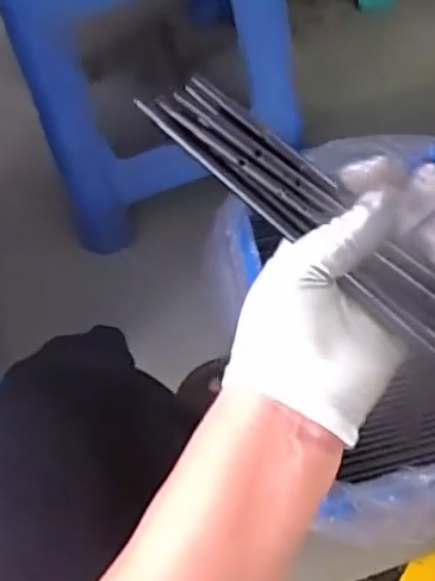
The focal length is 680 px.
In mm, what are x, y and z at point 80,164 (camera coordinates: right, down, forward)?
(-163, -151, 819)

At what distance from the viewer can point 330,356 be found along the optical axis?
29.8 cm

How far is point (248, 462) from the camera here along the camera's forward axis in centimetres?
29.4

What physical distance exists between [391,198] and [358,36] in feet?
2.822

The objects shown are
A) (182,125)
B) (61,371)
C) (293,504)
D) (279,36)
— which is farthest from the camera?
(279,36)

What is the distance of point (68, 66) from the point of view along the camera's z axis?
2.335ft

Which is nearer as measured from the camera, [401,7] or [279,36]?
[279,36]

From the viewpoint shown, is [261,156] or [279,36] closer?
[261,156]

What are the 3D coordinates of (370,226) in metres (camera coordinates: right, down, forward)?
(0.070, -0.029, 0.304)

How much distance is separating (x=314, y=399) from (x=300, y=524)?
5.8 centimetres

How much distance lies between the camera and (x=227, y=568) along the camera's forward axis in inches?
11.32

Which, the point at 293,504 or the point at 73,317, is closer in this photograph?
the point at 293,504

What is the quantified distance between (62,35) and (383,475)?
1.837 feet

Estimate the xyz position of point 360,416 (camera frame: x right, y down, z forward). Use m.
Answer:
(0.066, 0.058, 0.308)

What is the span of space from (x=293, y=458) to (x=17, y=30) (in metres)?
0.536

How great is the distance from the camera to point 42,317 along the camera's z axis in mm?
1167

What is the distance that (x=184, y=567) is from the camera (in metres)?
0.285

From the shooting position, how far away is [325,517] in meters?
0.680

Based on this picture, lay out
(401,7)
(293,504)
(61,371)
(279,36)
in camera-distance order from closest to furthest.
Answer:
1. (293,504)
2. (61,371)
3. (279,36)
4. (401,7)

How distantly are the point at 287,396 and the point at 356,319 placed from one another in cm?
6.0

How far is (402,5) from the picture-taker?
1055 mm

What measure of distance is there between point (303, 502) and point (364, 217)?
13.1 cm

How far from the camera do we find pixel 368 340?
323mm
